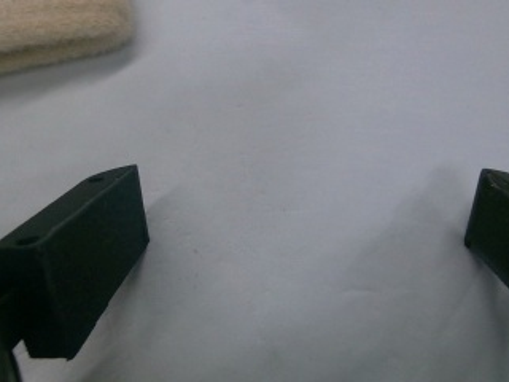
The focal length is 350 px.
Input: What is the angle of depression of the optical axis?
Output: About 66 deg
